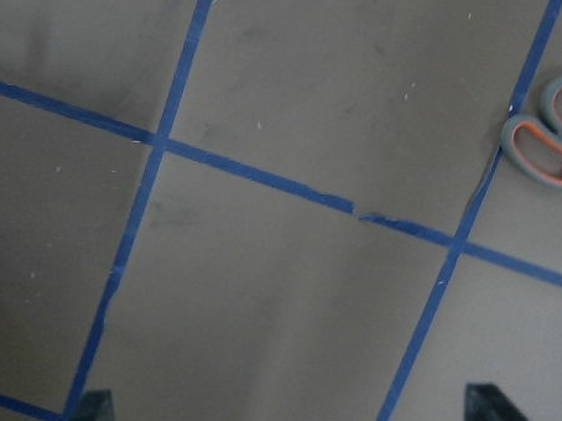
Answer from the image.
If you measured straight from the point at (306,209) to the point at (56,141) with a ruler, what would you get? 194 mm
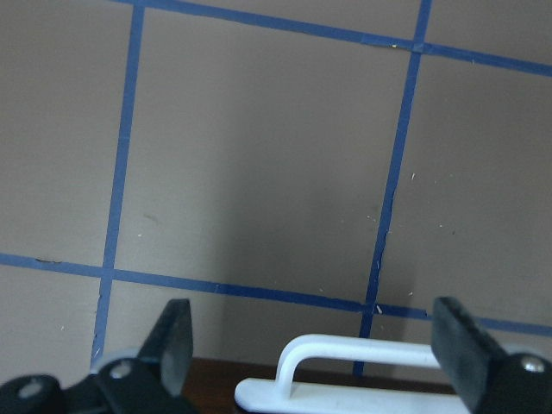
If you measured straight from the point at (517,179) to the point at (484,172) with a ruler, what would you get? 32 mm
